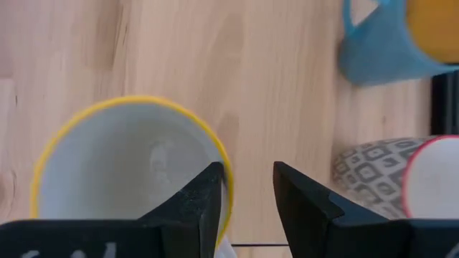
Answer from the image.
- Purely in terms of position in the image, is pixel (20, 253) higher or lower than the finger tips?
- Pixel (20, 253) is lower in the image.
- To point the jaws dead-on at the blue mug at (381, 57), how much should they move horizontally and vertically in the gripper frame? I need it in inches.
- Move 5.3 inches right and 1.7 inches up.
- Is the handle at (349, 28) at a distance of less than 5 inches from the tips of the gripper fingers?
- nope
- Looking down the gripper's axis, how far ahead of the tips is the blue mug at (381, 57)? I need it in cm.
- 13.3 centimeters in the pointing direction.
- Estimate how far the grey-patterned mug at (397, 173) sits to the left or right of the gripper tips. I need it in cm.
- 12.7 centimeters right, approximately.
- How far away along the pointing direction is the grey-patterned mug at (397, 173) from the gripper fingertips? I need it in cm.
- Roughly 6.7 centimeters.
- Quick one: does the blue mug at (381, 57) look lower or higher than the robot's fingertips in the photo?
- The blue mug at (381, 57) is higher in the photo.
